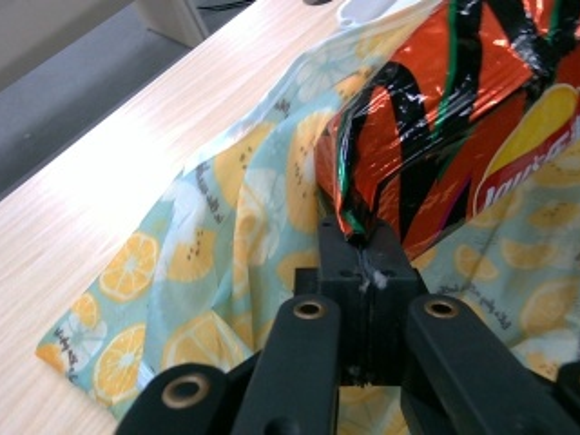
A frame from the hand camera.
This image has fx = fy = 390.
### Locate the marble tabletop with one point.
I don't see the marble tabletop anywhere in the frame.

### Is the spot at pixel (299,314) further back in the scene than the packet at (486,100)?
No

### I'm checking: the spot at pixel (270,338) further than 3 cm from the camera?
Yes

